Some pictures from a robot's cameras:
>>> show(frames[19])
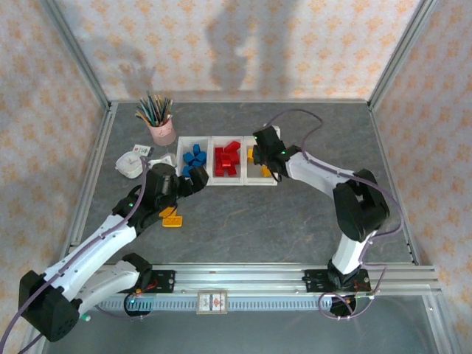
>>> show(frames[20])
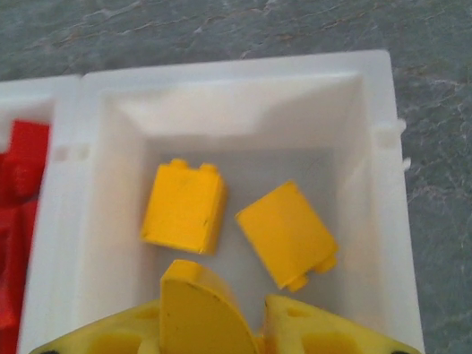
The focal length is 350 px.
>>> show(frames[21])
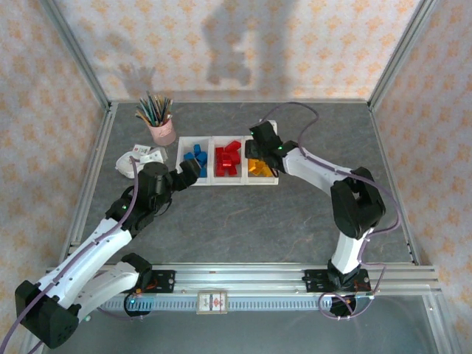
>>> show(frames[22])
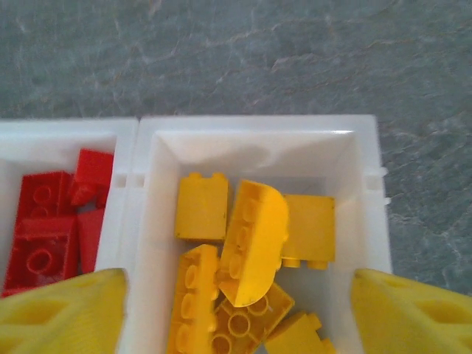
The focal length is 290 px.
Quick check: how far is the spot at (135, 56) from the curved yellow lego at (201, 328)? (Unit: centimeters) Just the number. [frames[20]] 21.4
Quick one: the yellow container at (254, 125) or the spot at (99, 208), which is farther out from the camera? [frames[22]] spot at (99, 208)
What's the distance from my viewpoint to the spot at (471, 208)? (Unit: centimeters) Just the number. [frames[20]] 18.3
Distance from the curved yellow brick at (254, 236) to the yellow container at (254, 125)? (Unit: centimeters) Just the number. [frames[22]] 5.6
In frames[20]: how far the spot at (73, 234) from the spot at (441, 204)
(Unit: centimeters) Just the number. 17.7
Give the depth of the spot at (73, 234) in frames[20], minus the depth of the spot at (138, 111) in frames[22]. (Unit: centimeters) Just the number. -12.3
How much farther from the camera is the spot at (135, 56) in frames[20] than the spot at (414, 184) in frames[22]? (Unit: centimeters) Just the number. 3.2
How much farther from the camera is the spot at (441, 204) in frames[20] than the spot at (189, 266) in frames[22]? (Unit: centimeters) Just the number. 2.6
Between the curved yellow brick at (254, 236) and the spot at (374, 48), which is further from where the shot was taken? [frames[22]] spot at (374, 48)
